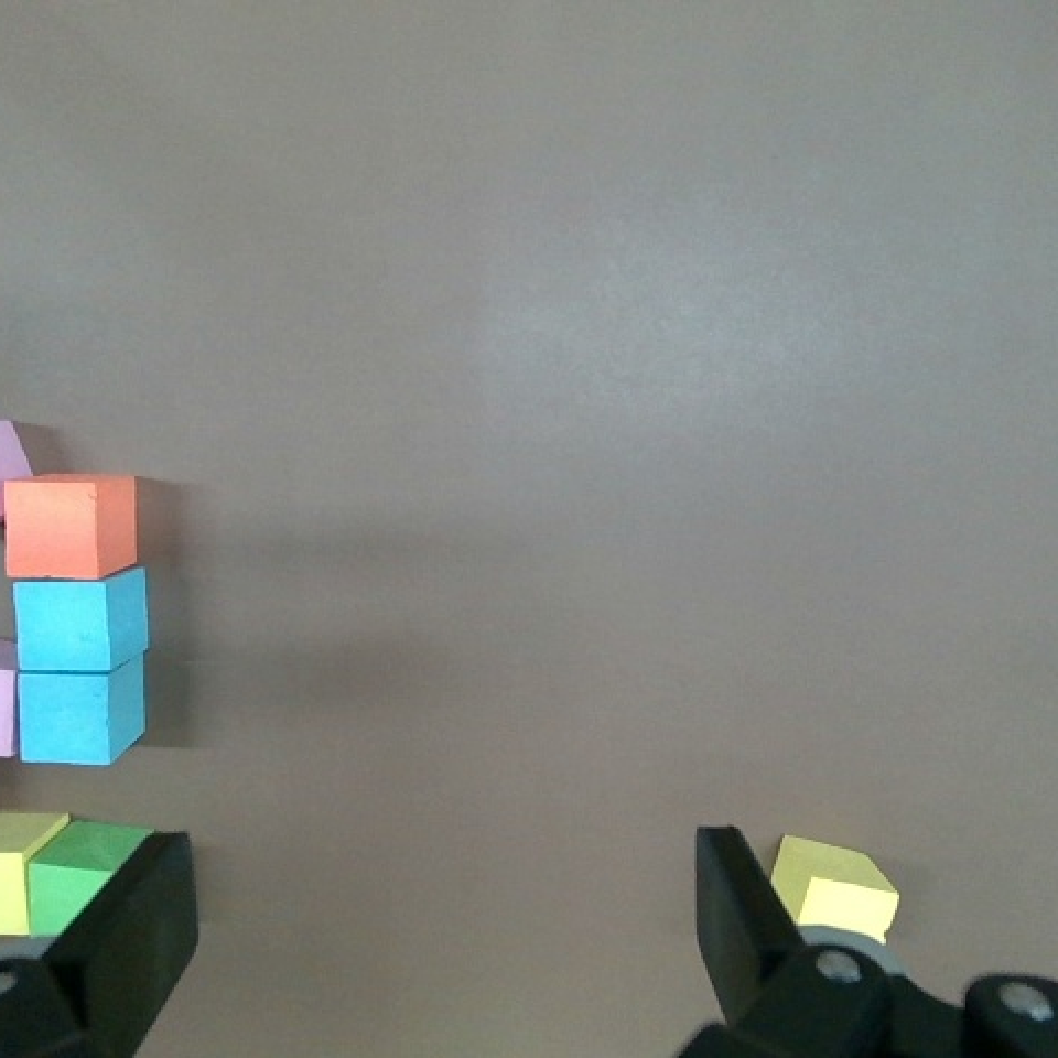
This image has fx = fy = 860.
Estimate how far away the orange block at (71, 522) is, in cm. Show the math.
Actual size ≈ 6.6 cm
Edges: (71, 474), (71, 578)
Apparent size = 578 - 474 = 104 px
Depth = focal length * actual size / apparent size = 860 * 6.6 / 104 = 54.6 cm
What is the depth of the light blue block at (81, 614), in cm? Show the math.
Actual size ≈ 5.8 cm
Edges: (79, 582), (86, 670)
Apparent size = sqrt((86 - 79)^2 + (670 - 582)^2) = 88 px
Depth = focal length * actual size / apparent size = 860 * 5.8 / 88 = 56.7 cm
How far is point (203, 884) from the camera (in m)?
0.633
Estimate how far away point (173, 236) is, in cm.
57.0
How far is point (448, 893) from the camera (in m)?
0.631
